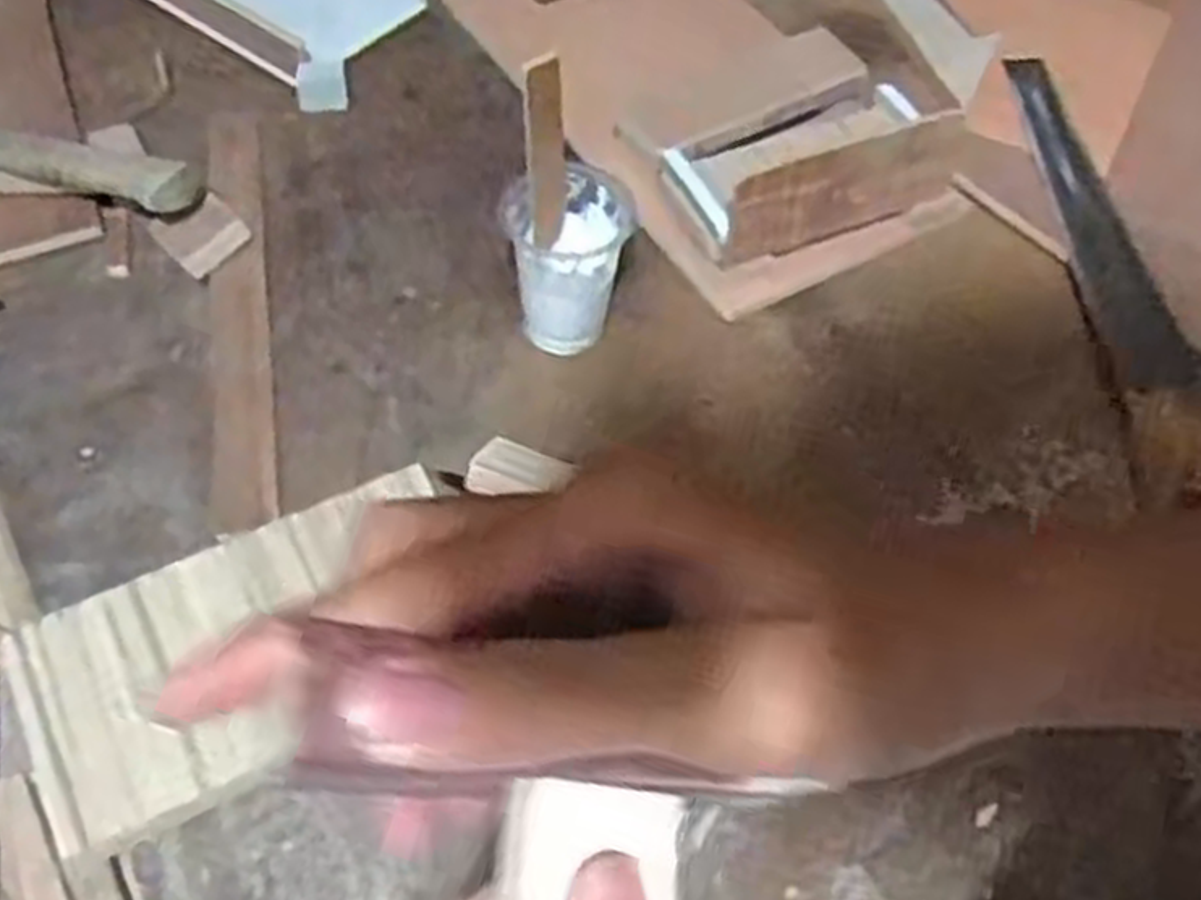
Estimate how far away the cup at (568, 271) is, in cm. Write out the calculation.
Edge pixels: (570, 161), (570, 358)
Actual size: about 10.8 cm
Size in pixels = 358 - 161 = 197 px
Focal length: about 1300 px
Depth = focal length * actual size / size in pixels = 1300 * 10.8 / 197 = 71.3 cm
